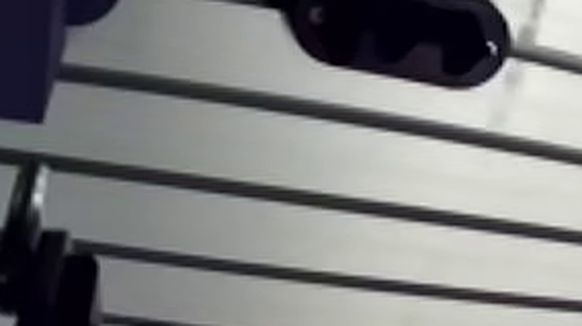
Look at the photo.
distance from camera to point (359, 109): 37.9 cm
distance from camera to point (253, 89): 36.1 cm
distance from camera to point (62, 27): 29.7 cm
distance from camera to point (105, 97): 35.6 cm
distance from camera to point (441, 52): 31.9 cm
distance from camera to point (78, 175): 37.7 cm
